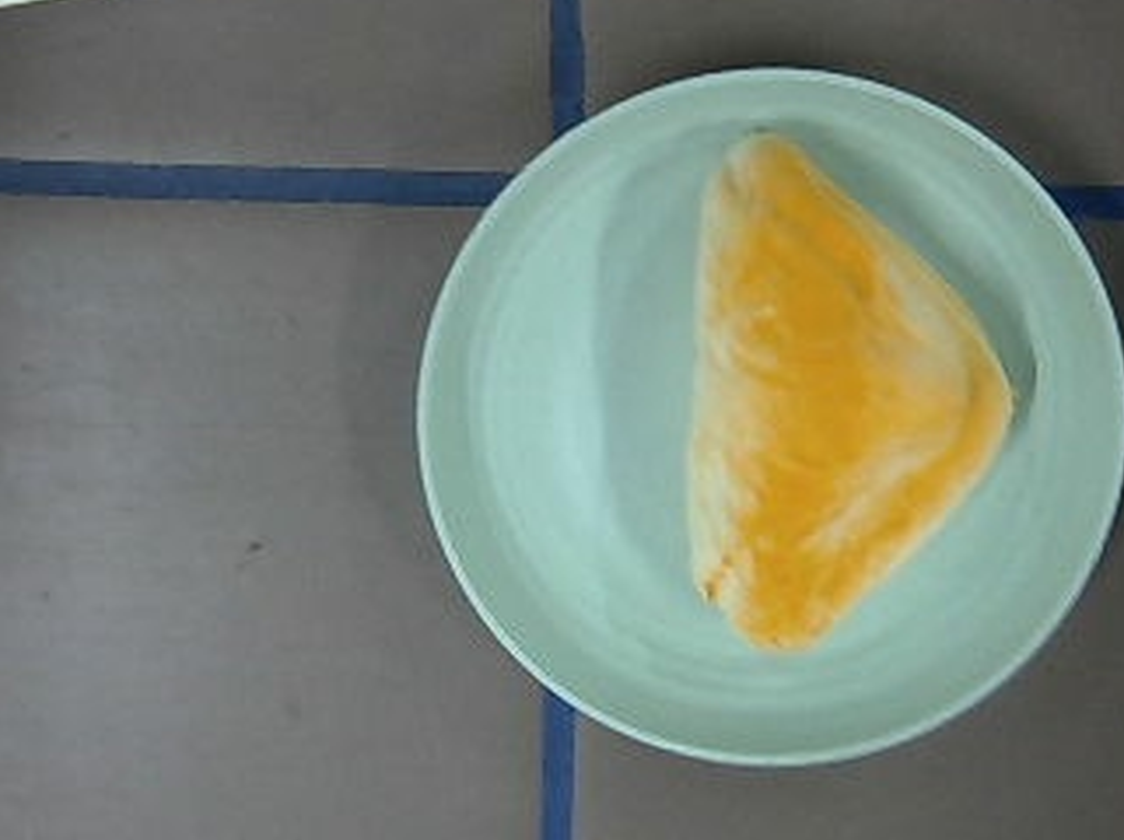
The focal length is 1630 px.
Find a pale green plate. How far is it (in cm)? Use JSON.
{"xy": [558, 358], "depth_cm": 47.1}
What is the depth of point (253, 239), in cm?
47.6
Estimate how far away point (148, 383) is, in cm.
48.5
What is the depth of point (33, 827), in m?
0.513
